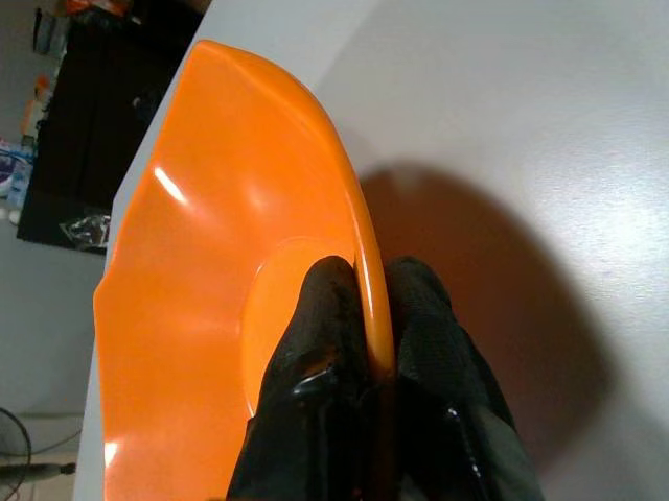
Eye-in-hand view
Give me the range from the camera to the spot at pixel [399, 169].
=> 16.1 cm
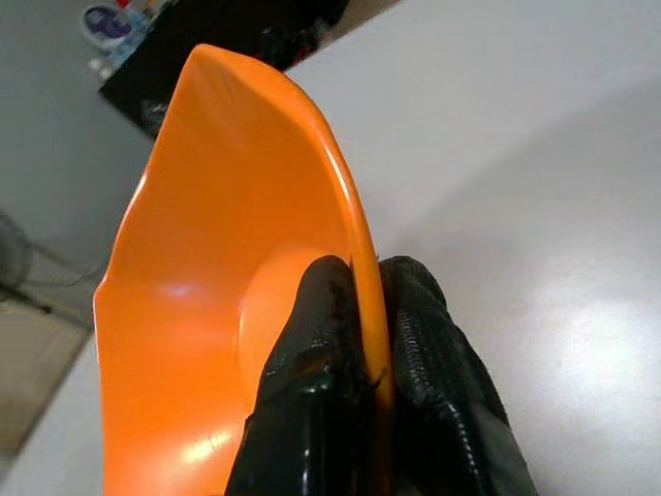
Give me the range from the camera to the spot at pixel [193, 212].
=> 18.7 cm
